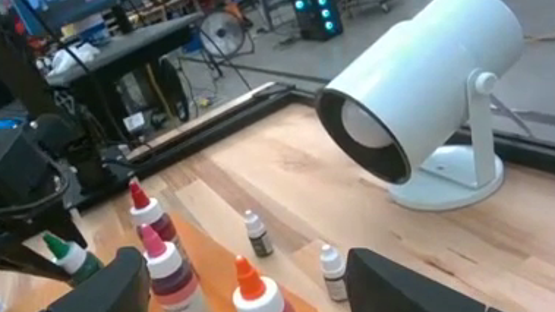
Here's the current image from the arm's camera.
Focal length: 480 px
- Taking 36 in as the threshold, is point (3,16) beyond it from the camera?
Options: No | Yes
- No
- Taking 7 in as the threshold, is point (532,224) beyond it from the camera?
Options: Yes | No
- Yes
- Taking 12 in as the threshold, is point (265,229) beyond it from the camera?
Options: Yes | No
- Yes
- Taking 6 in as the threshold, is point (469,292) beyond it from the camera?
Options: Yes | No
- Yes
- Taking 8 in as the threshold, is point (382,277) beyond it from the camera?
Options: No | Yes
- No
